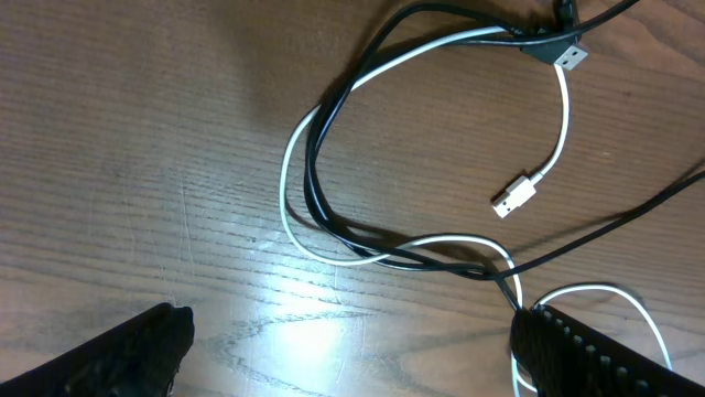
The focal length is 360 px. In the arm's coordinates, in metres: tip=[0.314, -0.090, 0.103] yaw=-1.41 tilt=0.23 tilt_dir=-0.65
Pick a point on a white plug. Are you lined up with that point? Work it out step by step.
White plug: pixel (520, 191)
Going straight down, the gripper lands at: (320, 200)
Offset right in the image ≈ 0.121 m
Offset up in the image ≈ 0.003 m
Image right, in the arm's axes = (cos(yaw), sin(yaw)) = (cos(-1.41), sin(-1.41)) = (0.160, -0.987)
Image up, in the arm's axes = (-sin(yaw), cos(yaw)) = (0.987, 0.160)
Move = offset right × image right + offset up × image up = 0.121 × (0.160, -0.987) + 0.003 × (0.987, 0.160) = (0.022, -0.119) m
Target = tip + move = (0.314, -0.090) + (0.022, -0.119) = (0.336, -0.209) m
Length of the move = √(0.022² + (-0.119)²) = 0.121 m
Lined up (within 0.02 m)? 0.121 ≥ 0.02, so no
